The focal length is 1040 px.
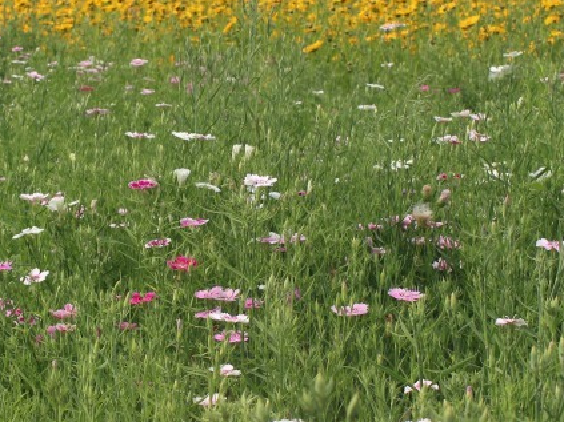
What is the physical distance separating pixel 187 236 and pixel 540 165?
1428 millimetres

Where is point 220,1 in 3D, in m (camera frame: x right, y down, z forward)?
(-0.46, -1.56, 7.75)

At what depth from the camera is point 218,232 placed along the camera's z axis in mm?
3349

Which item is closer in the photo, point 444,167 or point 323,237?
point 323,237

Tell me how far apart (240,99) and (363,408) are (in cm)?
227

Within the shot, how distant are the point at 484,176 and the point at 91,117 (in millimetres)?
2082

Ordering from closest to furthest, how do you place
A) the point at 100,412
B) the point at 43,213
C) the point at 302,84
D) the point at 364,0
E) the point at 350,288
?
the point at 100,412, the point at 350,288, the point at 43,213, the point at 302,84, the point at 364,0

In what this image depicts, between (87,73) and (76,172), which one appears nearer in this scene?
(76,172)

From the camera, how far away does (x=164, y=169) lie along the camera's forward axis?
3741mm

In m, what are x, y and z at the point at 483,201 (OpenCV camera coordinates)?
(0.64, -0.03, 3.43)

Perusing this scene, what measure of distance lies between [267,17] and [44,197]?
132 inches

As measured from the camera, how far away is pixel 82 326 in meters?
2.88

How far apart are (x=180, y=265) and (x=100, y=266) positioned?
0.32 meters

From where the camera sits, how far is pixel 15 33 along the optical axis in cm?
778

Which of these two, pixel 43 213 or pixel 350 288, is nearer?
pixel 350 288

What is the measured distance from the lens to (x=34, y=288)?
310 centimetres

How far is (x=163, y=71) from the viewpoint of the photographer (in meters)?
6.31

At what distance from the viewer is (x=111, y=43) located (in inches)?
289

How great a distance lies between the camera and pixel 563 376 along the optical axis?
1.98m

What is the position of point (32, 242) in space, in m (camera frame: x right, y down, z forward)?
(-0.84, 0.11, 3.46)

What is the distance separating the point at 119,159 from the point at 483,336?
1781 mm

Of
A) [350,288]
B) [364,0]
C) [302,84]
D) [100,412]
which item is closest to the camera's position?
[100,412]

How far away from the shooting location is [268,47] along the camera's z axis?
6.28 meters
